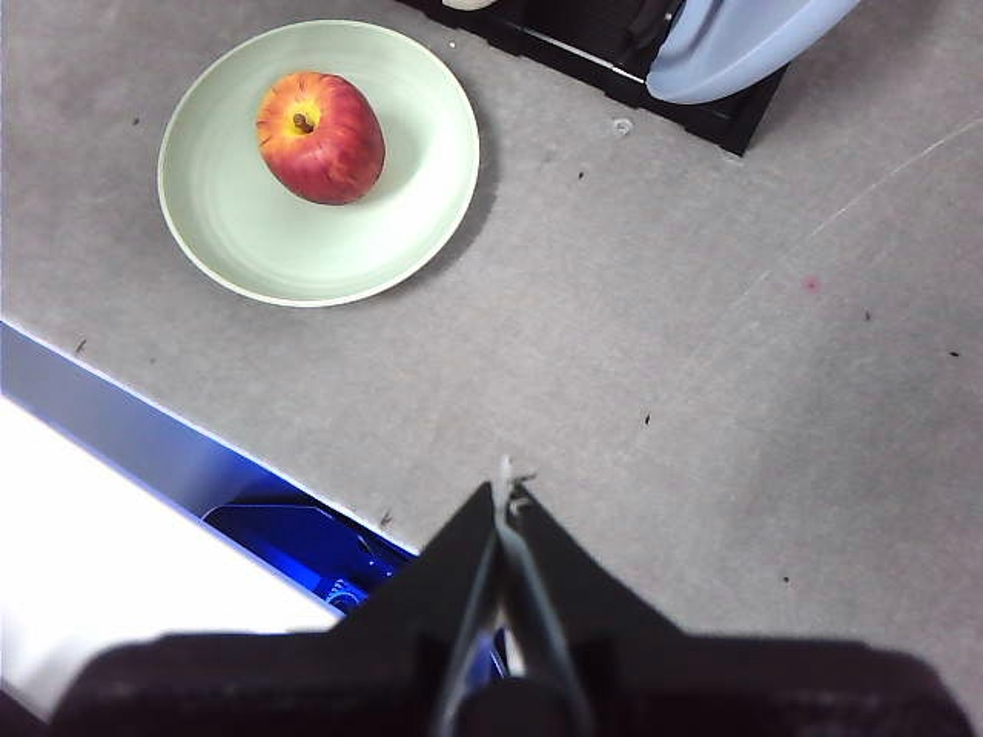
Hey, the place where the plate at (274, 246) is: how would the apple at (318, 134) have to move to get there, in the camera's left/right, up/down and forward/back?

4.2 centimeters to the left / 5.3 centimeters down / 5.2 centimeters forward

Would a 10 centimeters gap between the fingers be too small for the apple at (318, 134)? Yes or no?

No

